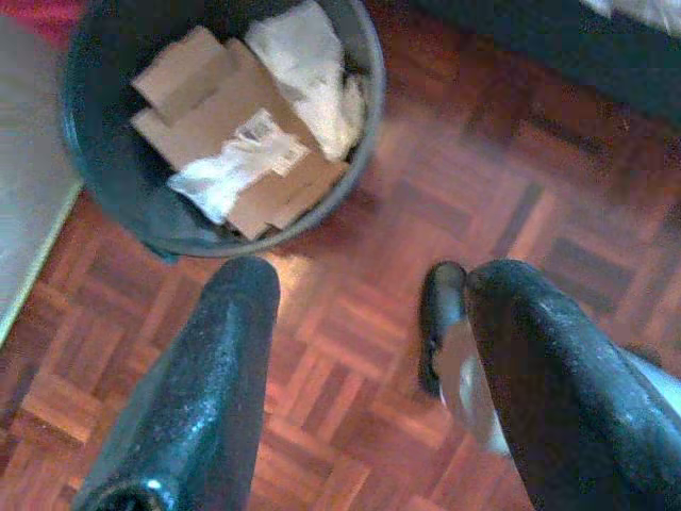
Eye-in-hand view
The parquet floor at (425, 192) — depth?
Options: 281.4 cm | 64.7 cm | 134.9 cm | 587.0 cm
Answer: 64.7 cm
How far is the parquet floor at (425, 192) away from the spot at (195, 311)?
Options: 544.2 cm | 60.3 cm | 261.3 cm | 125.5 cm
Answer: 60.3 cm
which is nearer, the spot at (195, 311) or the spot at (370, 377)
Options: the spot at (195, 311) | the spot at (370, 377)
Answer: the spot at (195, 311)
What is the distance between the camera and the spot at (509, 136)?
Options: 137.4 cm | 30.0 cm | 64.1 cm
Answer: 64.1 cm
What's the distance from my viewpoint to the spot at (591, 114)?
Options: 44.8 cm | 31.6 cm | 63.5 cm
Answer: 63.5 cm
Estimate the distance that separates the spot at (509, 136) and the spot at (99, 283).
Options: 26.9 cm | 17.0 cm | 42.6 cm | 67.5 cm
Answer: 67.5 cm
